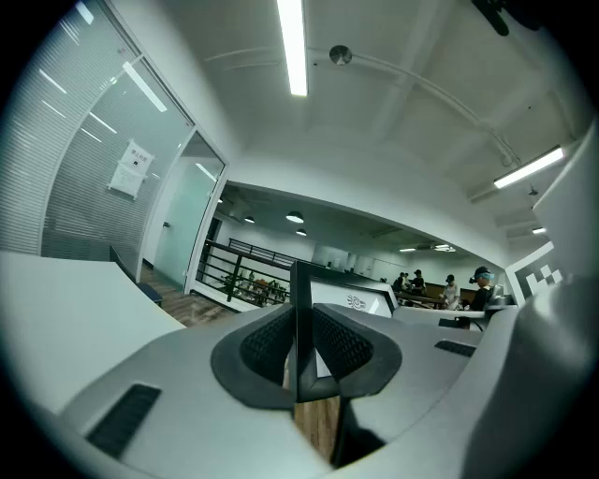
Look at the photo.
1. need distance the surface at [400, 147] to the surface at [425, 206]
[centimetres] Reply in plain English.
Measured in 3D, the distance from the surface at [400, 147] to the surface at [425, 206] is 142 cm.
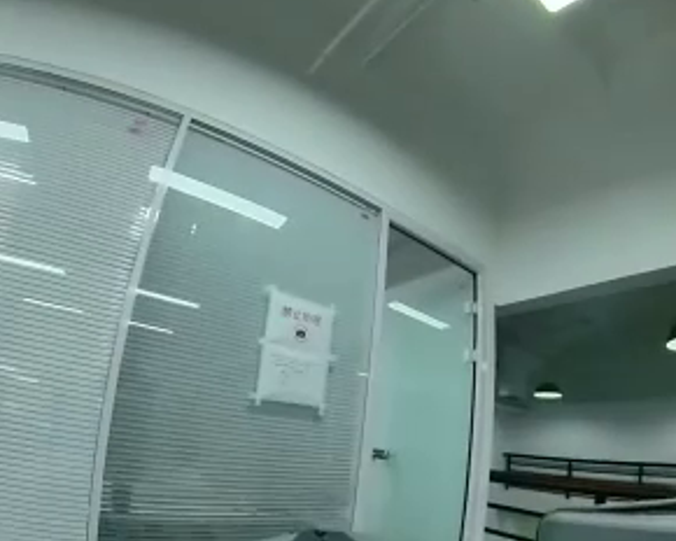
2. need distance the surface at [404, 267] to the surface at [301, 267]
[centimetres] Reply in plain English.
Measured in 3D, the distance from the surface at [404, 267] to the surface at [301, 267] is 85 cm.
